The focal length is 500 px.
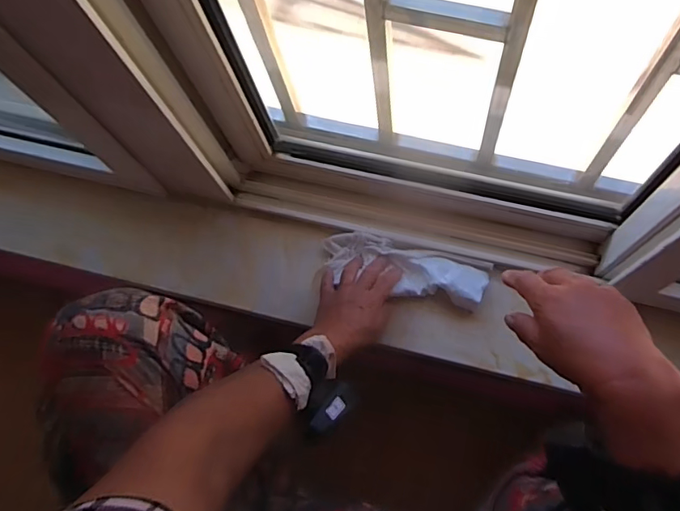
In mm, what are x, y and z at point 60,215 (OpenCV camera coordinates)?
(-430, -65, 842)

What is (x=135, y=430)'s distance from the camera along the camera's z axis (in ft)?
1.377

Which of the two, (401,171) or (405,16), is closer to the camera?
(405,16)

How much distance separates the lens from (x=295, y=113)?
80.8 cm

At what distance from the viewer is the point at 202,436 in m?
0.378

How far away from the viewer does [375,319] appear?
2.015 ft

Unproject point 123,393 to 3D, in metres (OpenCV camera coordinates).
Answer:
(-0.165, 0.107, 0.415)

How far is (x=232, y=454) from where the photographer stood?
0.400 meters

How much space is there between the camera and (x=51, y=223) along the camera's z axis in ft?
2.720

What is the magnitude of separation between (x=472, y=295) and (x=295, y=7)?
232.8cm

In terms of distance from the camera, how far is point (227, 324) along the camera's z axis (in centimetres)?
77.1

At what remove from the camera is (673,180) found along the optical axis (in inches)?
17.93

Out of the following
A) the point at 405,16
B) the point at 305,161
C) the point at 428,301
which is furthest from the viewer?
the point at 305,161

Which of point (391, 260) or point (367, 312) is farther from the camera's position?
point (391, 260)

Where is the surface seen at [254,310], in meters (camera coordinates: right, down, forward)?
(-0.114, 0.076, 0.714)

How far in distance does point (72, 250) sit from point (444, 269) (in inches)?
21.54

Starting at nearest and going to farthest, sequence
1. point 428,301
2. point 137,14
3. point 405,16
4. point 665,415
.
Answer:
point 665,415 → point 137,14 → point 405,16 → point 428,301

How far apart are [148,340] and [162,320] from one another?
0.090ft

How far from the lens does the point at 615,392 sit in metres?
0.293

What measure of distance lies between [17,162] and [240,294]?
0.458 metres

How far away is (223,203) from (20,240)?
1.099 ft

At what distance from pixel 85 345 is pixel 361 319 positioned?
0.289 meters

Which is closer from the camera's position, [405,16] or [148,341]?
[148,341]
